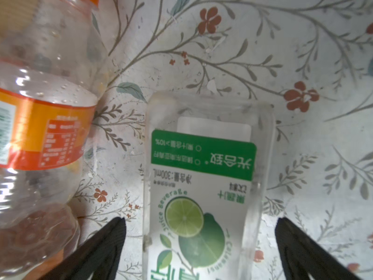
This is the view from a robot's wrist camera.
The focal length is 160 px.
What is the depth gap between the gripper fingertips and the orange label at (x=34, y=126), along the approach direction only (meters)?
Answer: 0.016 m
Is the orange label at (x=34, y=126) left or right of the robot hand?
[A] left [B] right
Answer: A
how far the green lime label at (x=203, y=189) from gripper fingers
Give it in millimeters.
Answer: 27 mm
